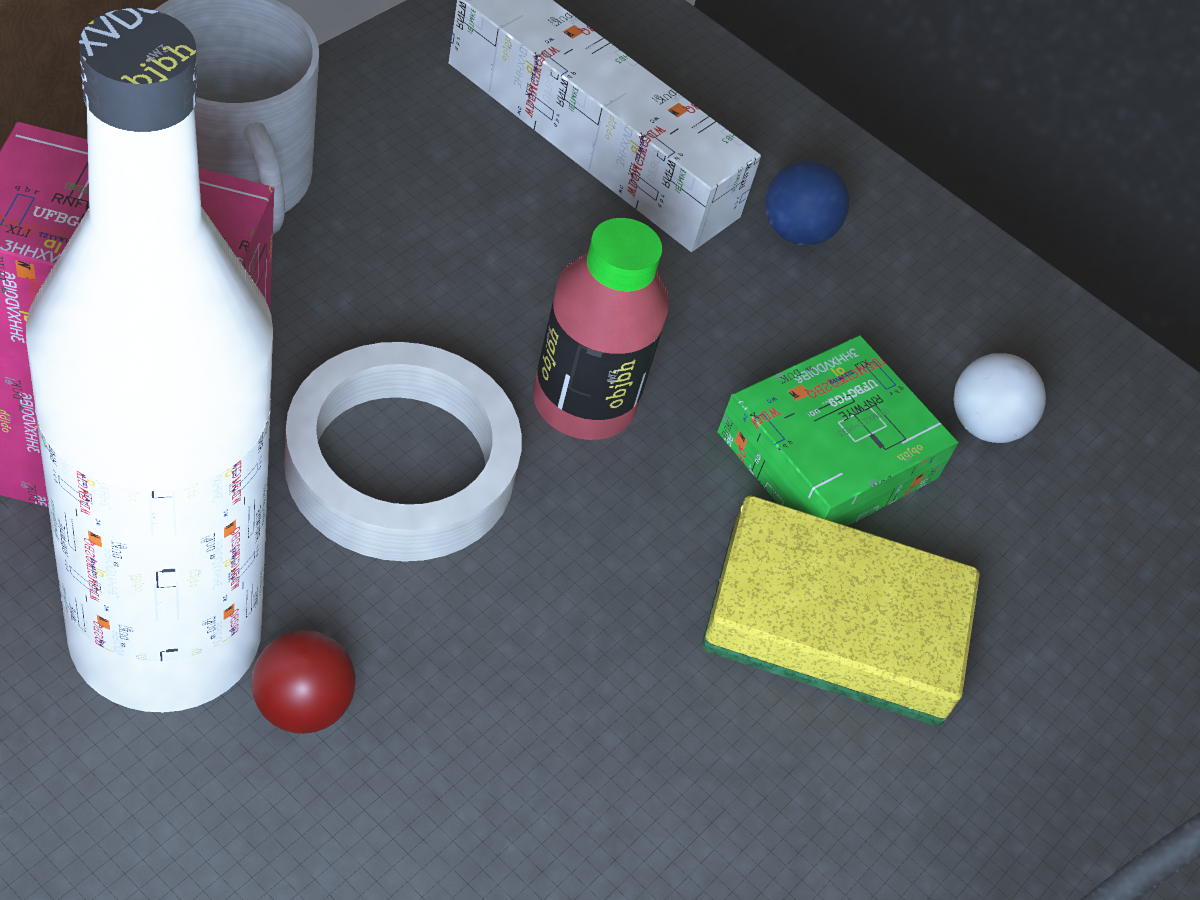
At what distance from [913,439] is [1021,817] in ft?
0.576

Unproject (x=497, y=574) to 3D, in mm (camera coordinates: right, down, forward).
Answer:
(-44, 53, 734)

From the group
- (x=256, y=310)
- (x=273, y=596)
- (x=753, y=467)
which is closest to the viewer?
(x=256, y=310)

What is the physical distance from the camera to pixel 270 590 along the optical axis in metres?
0.709

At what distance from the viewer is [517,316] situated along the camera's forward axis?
0.824 metres

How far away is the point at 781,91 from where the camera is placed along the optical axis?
3.143 ft

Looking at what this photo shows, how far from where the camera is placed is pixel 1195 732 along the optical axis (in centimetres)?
74.8

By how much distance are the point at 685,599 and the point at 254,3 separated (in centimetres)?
35.0

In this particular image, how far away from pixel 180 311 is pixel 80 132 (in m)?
0.803

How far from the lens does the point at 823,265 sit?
0.881m

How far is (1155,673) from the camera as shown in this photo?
764 millimetres

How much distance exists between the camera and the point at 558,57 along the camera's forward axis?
87.2cm

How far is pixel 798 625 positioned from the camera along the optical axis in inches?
28.11

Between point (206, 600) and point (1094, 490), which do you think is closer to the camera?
point (206, 600)

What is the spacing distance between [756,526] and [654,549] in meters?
0.047

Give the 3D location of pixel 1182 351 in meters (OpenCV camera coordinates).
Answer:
(0.379, -0.064, 1.116)

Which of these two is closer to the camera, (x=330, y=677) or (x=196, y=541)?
(x=196, y=541)
